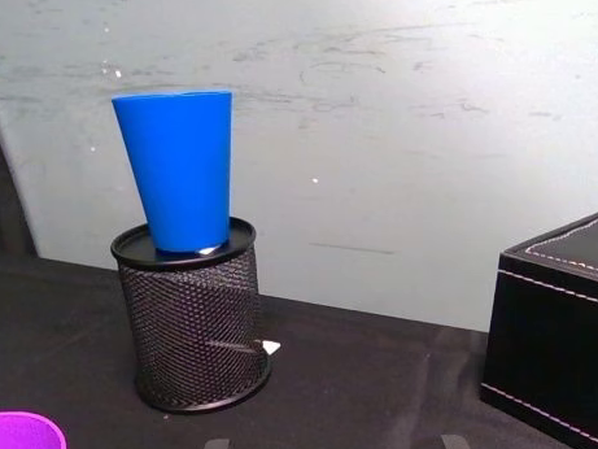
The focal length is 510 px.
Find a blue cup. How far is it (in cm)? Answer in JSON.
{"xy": [175, 133], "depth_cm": 25.2}
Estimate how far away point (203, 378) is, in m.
0.298
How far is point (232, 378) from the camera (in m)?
0.307
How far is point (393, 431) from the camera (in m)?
0.284
